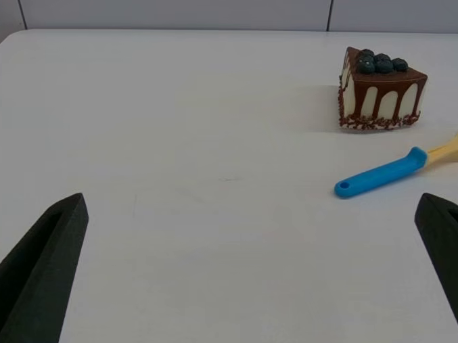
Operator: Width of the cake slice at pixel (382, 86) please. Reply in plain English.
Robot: Just about 7.1 centimetres.
